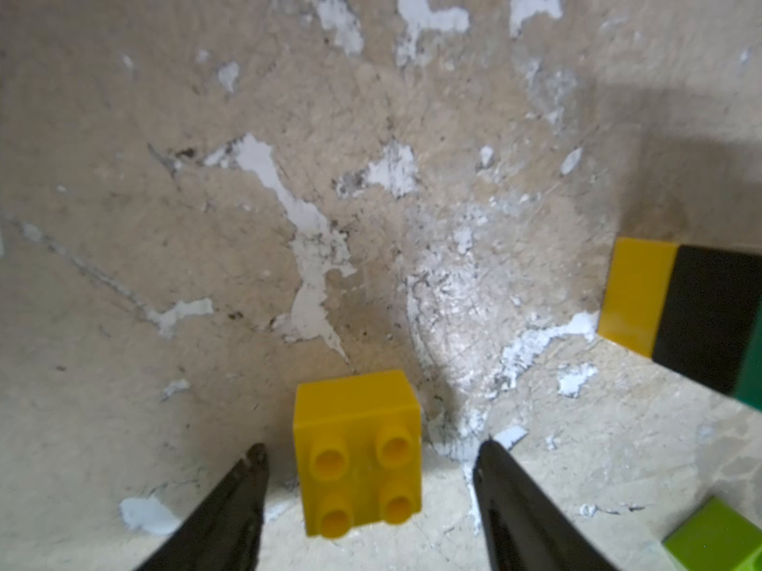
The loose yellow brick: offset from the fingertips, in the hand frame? 0.6 cm to the left, 1.7 cm up, 1.1 cm back
